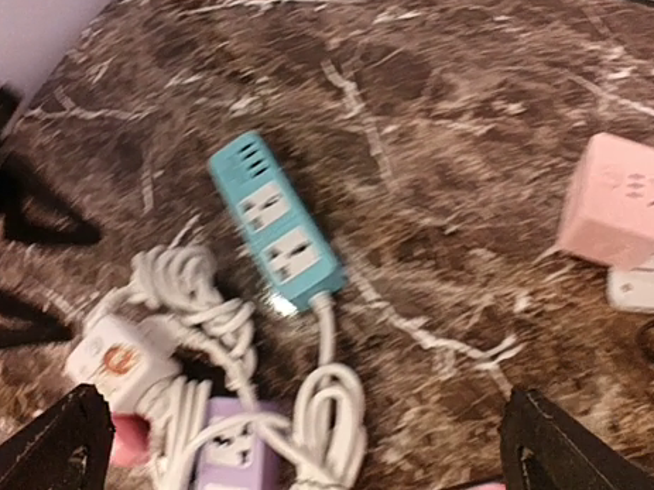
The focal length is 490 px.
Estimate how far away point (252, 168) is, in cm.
40.2
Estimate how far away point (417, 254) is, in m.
0.349
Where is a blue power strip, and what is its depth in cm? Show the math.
Pixel: (301, 269)
Edges: (246, 240), (302, 204)
Apparent size = √((302 − 246)² + (240 − 204)²) = 67 px
Real size ≈ 5.1 cm
Distance from the camera = focal length × real size / apparent size = 490 × 5.1 / 67 = 37.3 cm
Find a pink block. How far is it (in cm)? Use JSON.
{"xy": [619, 212], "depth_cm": 23.5}
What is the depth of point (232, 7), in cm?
58.1
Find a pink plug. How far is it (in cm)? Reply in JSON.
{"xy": [132, 431], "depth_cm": 29.9}
